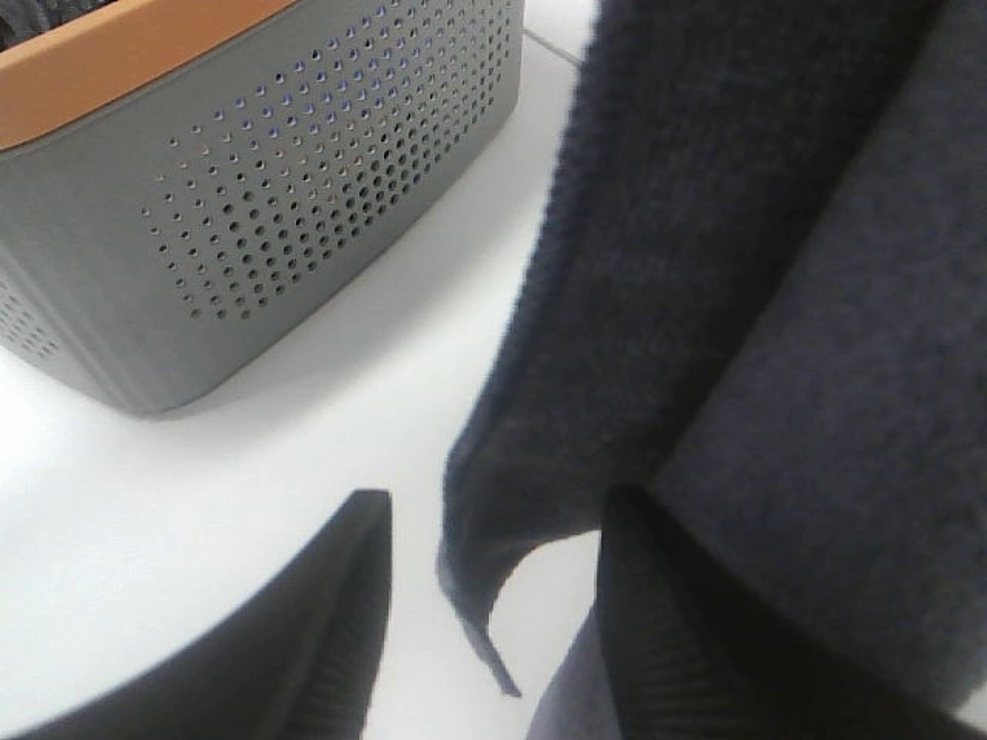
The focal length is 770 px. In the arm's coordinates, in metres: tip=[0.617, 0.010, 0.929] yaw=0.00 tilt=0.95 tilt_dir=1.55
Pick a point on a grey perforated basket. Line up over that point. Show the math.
Grey perforated basket: pixel (182, 222)
Spot straight below the gripper: (460, 726)
Error right in the picture ~ -0.112 m
Error up in the picture ~ 0.163 m
Picture right, in the arm's axes = (cos(yaw), sin(yaw)) = (cos(0.00), sin(0.00)) = (1.000, 0.000)
Picture up, in the arm's axes = (-sin(yaw), cos(yaw)) = (0.000, 1.000)
Move = error right * picture right + error up * picture up = -0.112 * (1.000, 0.000) + 0.163 * (0.000, 1.000) = (-0.112, 0.163) m
Target = tip + move = (0.617, 0.010) + (-0.112, 0.163) = (0.505, 0.173) m
Distance to move = sqrt((-0.112)**2 + 0.163**2) = 0.198 m
Already lined up (within 0.02 m)? 0.198 >= 0.02, so no
